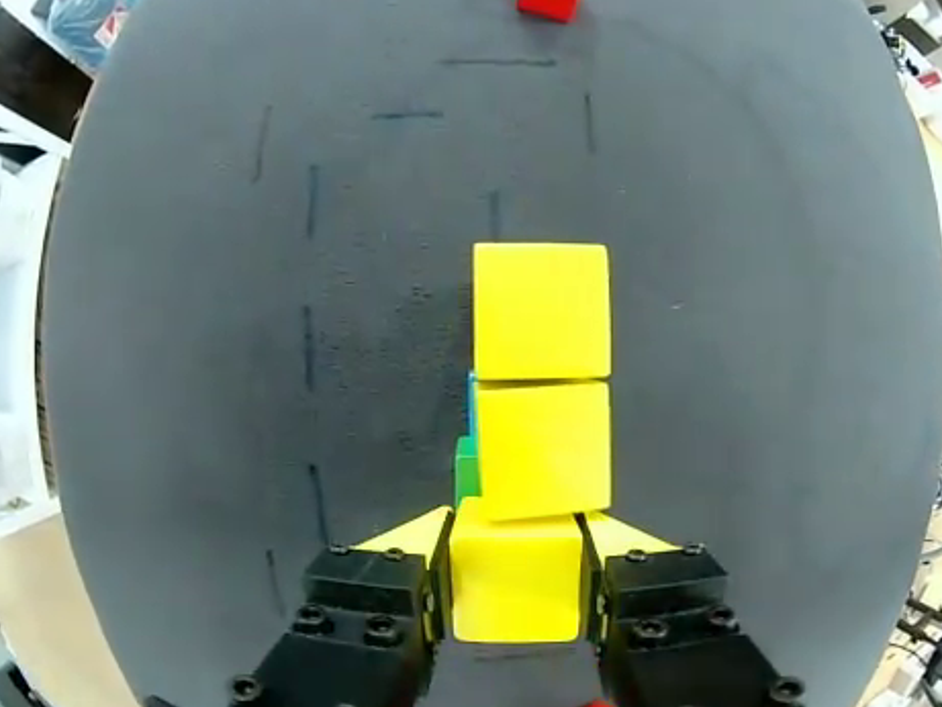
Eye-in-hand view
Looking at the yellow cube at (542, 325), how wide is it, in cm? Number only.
3.0
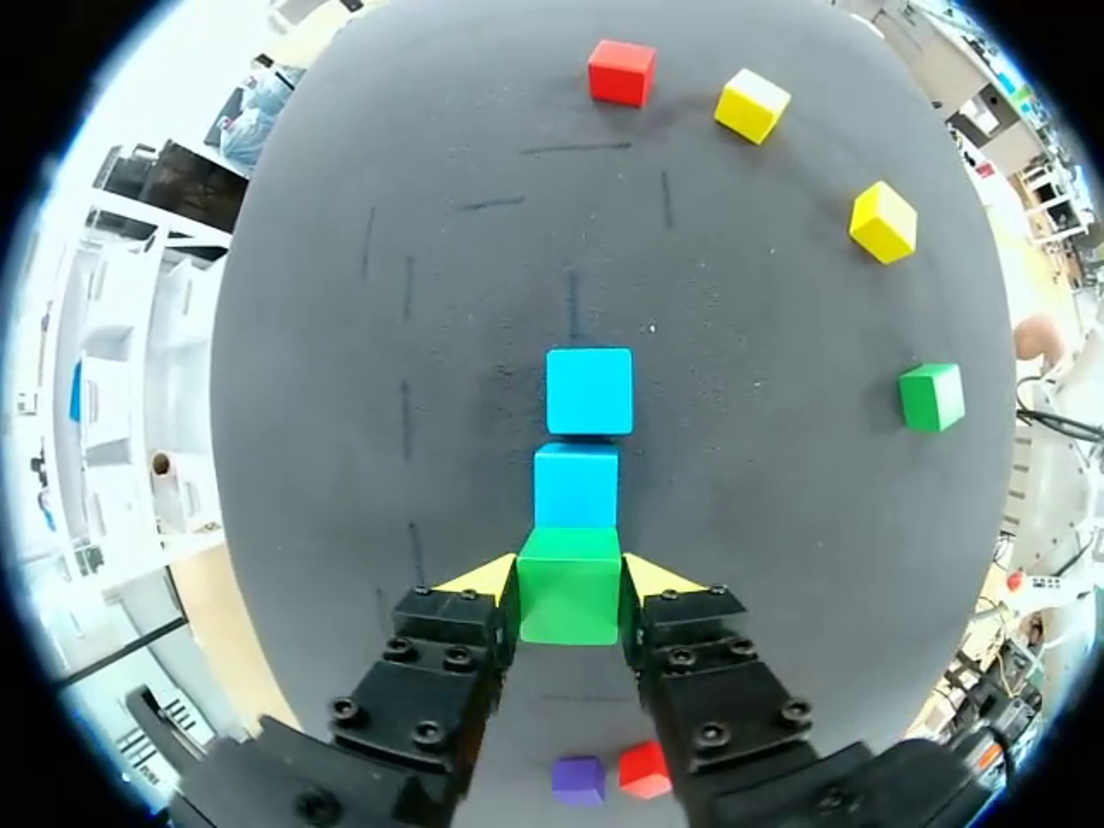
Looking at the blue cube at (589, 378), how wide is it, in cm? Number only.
3.0
